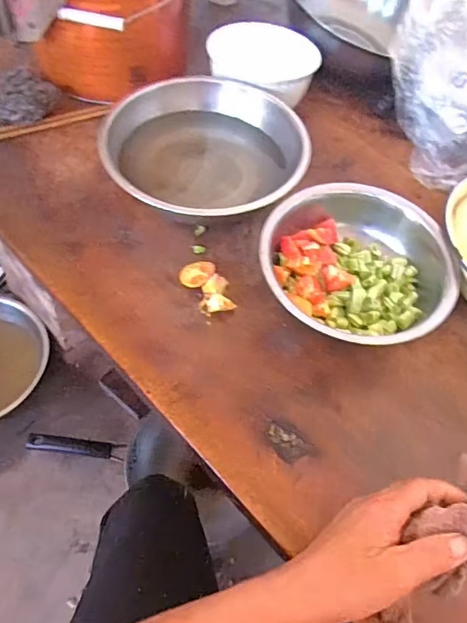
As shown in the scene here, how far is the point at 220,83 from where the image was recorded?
0.583m

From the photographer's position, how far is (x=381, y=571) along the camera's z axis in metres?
0.296

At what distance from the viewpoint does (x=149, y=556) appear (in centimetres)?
57.7

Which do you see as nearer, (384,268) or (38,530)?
(384,268)

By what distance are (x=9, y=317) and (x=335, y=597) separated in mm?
945

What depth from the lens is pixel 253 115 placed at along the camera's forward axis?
0.602 meters

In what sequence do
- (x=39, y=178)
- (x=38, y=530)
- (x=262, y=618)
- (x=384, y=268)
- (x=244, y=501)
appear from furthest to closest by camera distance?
(x=38, y=530) → (x=39, y=178) → (x=384, y=268) → (x=244, y=501) → (x=262, y=618)

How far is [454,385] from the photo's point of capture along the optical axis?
49.9 centimetres

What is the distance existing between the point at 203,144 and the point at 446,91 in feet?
1.118

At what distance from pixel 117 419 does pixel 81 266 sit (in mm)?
599

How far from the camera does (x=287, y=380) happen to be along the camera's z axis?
49.0 centimetres

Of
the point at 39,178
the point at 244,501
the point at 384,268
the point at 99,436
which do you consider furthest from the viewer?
the point at 99,436

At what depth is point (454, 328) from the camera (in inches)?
20.85

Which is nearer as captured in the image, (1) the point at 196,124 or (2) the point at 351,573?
(2) the point at 351,573

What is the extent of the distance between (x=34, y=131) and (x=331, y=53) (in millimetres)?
460

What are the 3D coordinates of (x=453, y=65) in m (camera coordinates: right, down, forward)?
(0.294, -0.330, 0.651)

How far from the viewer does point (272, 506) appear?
42.6 cm

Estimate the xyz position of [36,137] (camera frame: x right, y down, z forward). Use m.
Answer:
(-0.256, -0.226, 0.632)

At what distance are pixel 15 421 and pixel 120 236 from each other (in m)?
0.605

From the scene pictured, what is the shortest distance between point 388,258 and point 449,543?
1.042 ft

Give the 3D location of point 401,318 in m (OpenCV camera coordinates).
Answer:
(0.178, 0.007, 0.515)

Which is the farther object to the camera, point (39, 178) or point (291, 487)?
point (39, 178)

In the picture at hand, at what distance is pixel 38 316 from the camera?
42.10 inches
